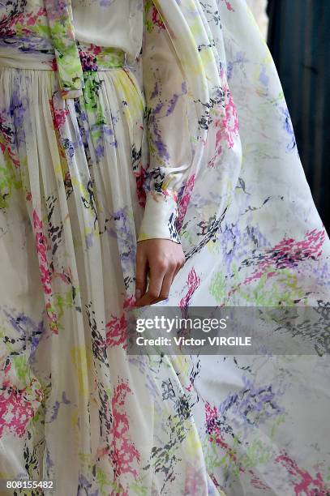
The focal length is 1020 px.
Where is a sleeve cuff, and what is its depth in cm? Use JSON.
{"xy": [160, 216], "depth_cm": 188.7}
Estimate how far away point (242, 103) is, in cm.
220.0
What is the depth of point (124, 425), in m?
1.934
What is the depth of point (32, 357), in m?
1.932
